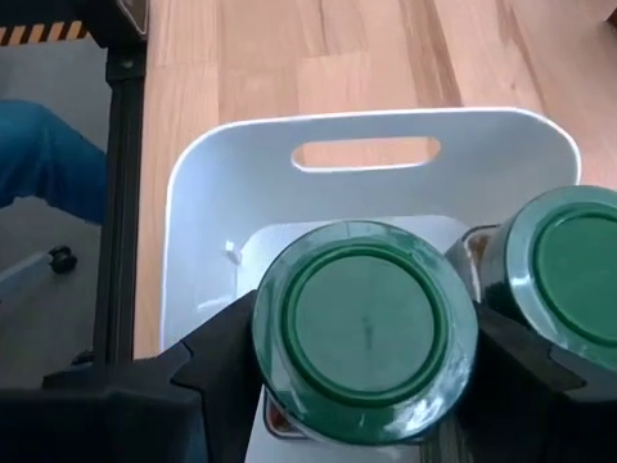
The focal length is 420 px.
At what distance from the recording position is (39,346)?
3.135 ft

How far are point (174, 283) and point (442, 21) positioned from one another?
232 mm

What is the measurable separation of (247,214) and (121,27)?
5.54 inches

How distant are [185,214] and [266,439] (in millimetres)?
107

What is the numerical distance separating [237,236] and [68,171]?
57.8cm

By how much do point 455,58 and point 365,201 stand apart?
0.394ft

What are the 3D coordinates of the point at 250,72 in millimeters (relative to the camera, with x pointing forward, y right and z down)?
(251, -35, -96)

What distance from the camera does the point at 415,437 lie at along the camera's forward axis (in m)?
0.072

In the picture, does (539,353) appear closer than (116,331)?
Yes

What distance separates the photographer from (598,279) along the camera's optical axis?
9.0cm

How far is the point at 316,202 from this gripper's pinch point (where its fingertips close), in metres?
0.092

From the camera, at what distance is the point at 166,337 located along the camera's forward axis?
0.122m

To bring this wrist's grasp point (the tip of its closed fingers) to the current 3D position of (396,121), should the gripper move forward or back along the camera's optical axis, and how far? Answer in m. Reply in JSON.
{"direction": "forward", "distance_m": 0.035}

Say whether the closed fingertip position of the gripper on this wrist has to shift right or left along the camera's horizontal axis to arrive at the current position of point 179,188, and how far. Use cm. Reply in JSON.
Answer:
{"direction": "left", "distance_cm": 5.4}

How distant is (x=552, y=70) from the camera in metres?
0.243

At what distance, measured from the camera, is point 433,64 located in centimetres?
24.8

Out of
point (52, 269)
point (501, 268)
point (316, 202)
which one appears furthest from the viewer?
point (52, 269)

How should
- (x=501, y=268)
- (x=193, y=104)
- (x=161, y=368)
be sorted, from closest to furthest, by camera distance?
(x=161, y=368) < (x=501, y=268) < (x=193, y=104)

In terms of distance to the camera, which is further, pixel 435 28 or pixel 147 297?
pixel 435 28

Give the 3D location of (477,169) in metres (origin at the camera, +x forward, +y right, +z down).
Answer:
(0.169, 0.069, -0.025)

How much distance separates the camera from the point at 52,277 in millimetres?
1012

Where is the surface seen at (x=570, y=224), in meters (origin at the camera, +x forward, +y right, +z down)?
(0.095, 0.061, -0.002)

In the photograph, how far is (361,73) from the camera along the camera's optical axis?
0.812 ft

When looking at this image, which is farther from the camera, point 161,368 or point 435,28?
point 435,28

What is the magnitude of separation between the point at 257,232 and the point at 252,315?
0.428 ft

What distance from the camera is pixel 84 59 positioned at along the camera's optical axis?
1.261 metres

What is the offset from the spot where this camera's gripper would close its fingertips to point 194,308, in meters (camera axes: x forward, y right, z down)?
(0.040, -0.053, 0.008)
